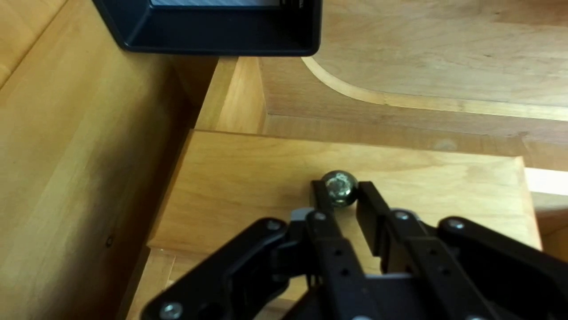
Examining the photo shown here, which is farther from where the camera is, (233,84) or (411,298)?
(233,84)

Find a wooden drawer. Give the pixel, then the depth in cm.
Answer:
(249, 175), 19.0 cm

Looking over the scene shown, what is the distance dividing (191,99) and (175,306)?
0.360m

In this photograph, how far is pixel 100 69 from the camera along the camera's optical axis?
0.859ft

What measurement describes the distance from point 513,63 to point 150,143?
37.3 cm

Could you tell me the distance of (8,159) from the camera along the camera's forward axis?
0.651ft

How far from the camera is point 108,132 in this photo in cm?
27.8

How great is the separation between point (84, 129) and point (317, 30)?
0.641 feet

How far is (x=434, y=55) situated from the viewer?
1.060 feet

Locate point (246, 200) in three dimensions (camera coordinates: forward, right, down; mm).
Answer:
(183, -22, 21)

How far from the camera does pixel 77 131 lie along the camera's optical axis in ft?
0.807

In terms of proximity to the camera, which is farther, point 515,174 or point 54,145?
point 54,145

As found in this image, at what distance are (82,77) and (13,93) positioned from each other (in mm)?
54

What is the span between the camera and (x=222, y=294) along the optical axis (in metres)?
0.089

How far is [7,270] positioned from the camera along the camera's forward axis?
0.206 meters

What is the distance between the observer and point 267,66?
0.348 meters

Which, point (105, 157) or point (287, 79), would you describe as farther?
point (287, 79)

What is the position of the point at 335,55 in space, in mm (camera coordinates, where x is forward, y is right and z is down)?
(341, 52, -112)
